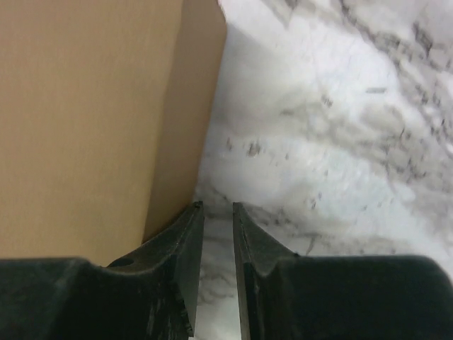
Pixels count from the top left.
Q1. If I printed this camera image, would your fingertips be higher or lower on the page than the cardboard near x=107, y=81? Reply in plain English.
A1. In the camera image, the fingertips appear lower than the cardboard near x=107, y=81.

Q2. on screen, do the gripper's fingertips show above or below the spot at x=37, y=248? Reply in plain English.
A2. In the photo, the gripper's fingertips are above the spot at x=37, y=248.

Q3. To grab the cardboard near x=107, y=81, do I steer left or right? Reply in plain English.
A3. Confirmed: left.

